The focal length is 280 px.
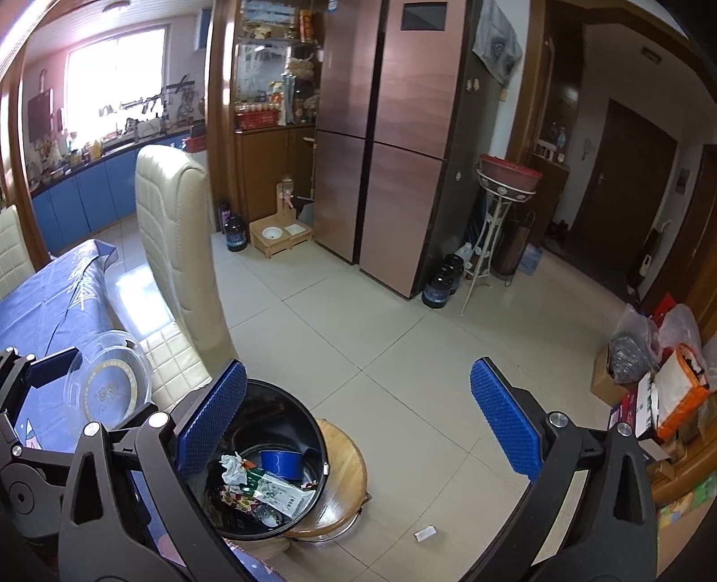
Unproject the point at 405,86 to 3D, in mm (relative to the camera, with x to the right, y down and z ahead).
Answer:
(209, -873, 955)

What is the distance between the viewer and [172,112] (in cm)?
226.6

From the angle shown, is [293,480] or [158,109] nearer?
[293,480]

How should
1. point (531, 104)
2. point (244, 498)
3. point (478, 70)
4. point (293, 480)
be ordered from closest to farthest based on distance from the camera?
point (244, 498) < point (293, 480) < point (478, 70) < point (531, 104)

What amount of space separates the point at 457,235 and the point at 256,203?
1320mm

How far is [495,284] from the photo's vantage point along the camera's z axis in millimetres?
1771

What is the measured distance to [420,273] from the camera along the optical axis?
1.454 meters

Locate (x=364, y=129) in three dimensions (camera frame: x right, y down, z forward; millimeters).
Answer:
(33, -786, 1216)

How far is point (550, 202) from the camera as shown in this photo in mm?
2071

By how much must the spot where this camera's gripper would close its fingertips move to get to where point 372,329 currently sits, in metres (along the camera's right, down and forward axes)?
(0.071, 0.168, 1.228)

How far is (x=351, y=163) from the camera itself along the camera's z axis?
4.503ft

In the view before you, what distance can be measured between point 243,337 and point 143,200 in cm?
91.5

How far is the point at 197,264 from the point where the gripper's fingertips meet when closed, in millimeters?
269

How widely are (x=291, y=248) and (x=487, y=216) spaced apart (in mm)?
1266

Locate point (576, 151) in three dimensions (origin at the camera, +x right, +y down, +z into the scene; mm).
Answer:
(2597, -1619, 2191)

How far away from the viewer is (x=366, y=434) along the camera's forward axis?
0.934 m

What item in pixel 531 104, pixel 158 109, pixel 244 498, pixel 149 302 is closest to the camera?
pixel 244 498

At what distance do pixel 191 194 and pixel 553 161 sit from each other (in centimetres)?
300.7

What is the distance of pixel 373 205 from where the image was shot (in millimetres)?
1399

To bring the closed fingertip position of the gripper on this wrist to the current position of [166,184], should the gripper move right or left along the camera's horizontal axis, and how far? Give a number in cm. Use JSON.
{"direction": "left", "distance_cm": 22.3}

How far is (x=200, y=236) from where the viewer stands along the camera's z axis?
28.6 centimetres

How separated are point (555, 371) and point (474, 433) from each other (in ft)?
2.234

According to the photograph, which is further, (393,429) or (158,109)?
(158,109)

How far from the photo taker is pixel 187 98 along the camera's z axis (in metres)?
2.301

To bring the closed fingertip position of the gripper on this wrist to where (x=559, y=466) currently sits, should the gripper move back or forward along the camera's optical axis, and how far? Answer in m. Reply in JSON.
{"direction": "back", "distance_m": 0.085}

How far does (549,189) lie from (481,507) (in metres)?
2.572

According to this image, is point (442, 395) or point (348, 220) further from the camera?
point (348, 220)
